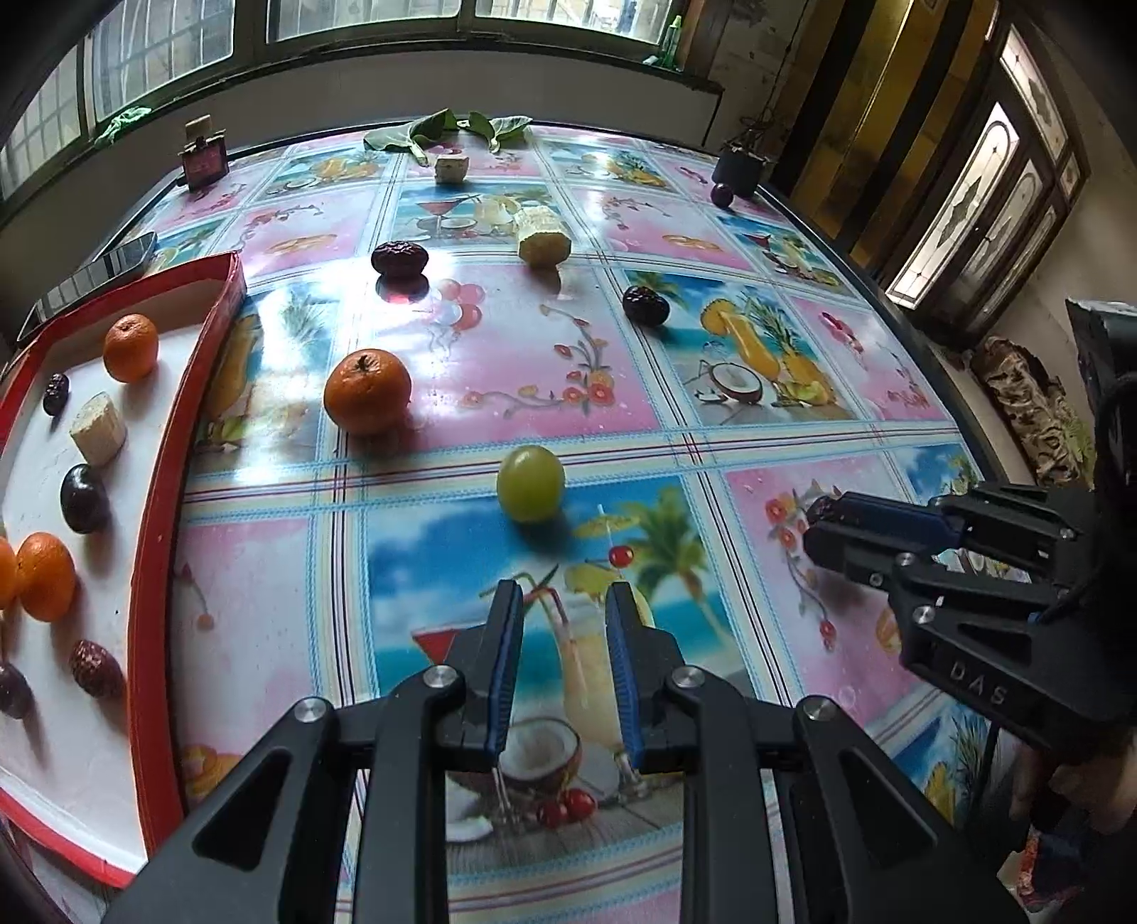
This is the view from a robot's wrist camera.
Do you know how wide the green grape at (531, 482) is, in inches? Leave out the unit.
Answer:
0.9
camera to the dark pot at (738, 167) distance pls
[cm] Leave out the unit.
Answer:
38.9
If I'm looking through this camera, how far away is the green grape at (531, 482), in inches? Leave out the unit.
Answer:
5.5
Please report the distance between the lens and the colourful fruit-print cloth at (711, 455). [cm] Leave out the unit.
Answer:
18.5
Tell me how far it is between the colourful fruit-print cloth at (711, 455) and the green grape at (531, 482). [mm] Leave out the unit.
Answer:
88
